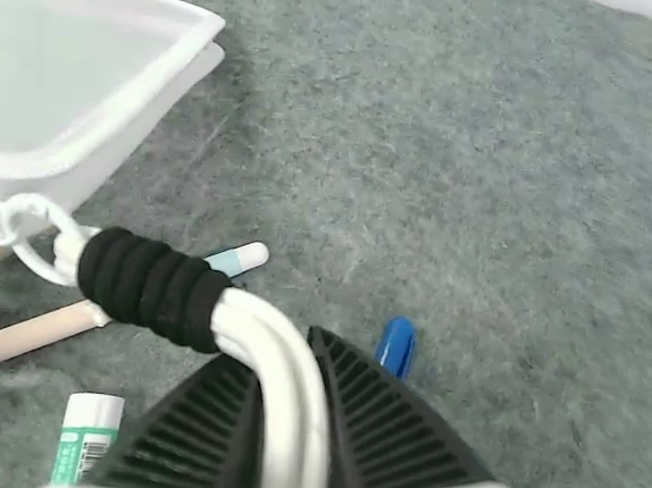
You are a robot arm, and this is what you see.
the point at <516, 364> vs the point at <470, 62> farther: point at <470, 62>
shallower of the point at <226, 252> and the point at <527, 81>: point at <226, 252>
the point at <252, 49> or the point at <202, 348> farther away: point at <252, 49>
lens-to-point at <235, 328> distance (inches): 4.3
